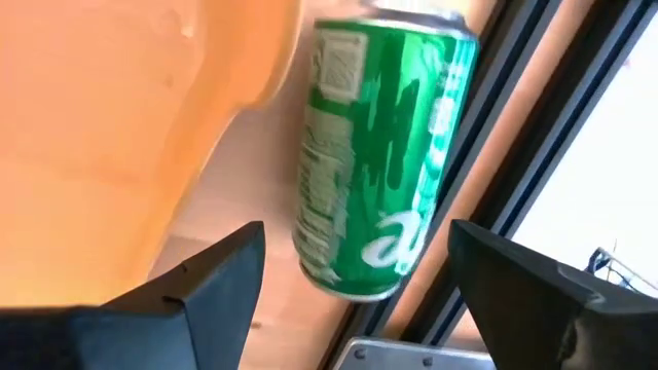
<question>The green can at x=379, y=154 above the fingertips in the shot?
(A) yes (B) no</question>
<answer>A</answer>
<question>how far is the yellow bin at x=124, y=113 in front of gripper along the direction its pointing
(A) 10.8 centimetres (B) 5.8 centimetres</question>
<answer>B</answer>
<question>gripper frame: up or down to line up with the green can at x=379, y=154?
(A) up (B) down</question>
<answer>A</answer>
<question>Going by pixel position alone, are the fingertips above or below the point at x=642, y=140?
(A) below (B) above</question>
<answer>A</answer>
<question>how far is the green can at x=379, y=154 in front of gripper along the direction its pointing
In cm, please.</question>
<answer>1.4 centimetres</answer>
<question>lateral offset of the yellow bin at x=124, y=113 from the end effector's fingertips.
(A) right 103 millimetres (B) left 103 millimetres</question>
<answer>B</answer>
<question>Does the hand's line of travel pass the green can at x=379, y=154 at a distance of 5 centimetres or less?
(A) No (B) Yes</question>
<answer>B</answer>
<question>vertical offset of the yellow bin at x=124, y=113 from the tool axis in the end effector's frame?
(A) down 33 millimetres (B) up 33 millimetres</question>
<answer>B</answer>
